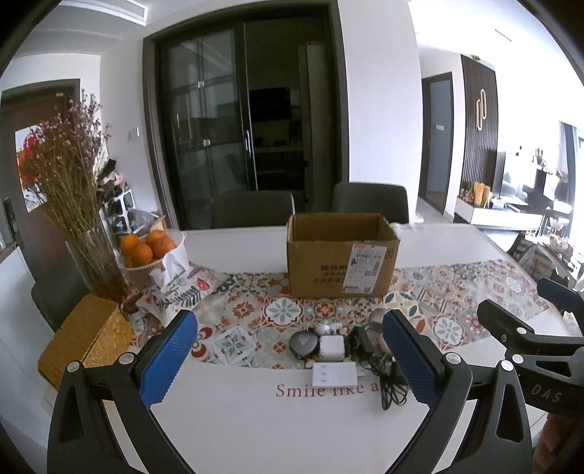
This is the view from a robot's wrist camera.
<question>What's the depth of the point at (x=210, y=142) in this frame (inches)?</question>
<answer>Around 61.3 in.</answer>
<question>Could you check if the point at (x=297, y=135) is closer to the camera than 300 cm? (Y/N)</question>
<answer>Y</answer>
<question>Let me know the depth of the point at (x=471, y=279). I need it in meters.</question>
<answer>Approximately 0.497 m.</answer>
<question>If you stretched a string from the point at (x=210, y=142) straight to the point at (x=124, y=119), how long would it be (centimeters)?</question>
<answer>About 87.7 cm.</answer>
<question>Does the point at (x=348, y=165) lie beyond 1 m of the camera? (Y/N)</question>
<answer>Y</answer>
